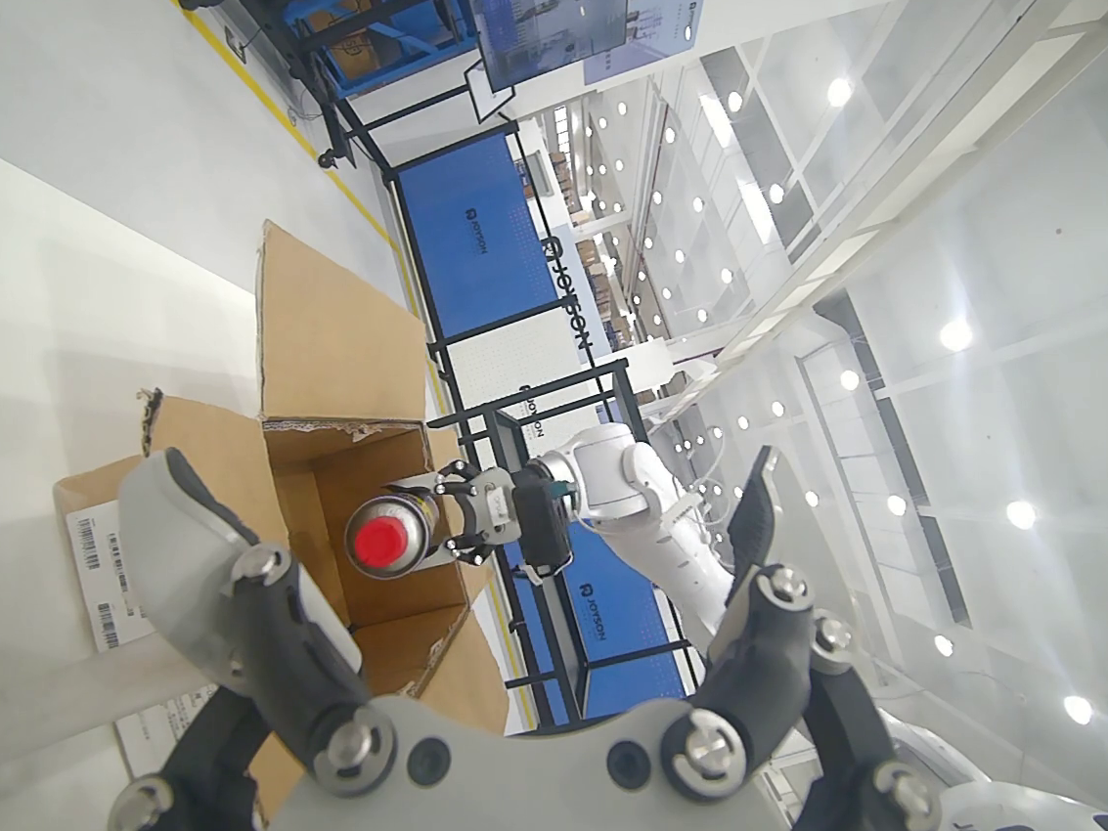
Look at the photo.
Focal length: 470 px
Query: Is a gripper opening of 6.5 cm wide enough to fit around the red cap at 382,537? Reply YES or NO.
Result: YES
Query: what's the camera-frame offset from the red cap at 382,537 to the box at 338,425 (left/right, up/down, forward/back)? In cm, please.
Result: left 5.1 / up 7.8 / forward 5.0
